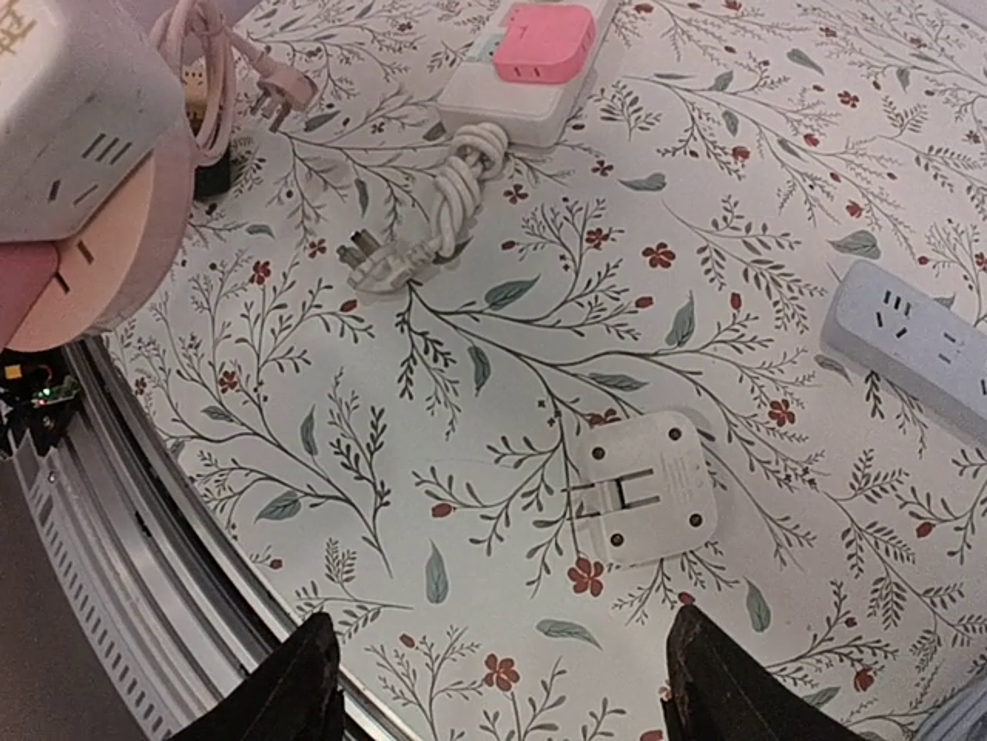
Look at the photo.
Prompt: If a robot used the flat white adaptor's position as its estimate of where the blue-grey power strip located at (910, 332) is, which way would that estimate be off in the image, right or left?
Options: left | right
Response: left

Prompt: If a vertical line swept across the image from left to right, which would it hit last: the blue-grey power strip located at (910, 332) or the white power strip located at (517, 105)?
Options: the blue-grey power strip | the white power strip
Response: the blue-grey power strip

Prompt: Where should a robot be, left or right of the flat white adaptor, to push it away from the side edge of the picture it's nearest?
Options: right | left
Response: right

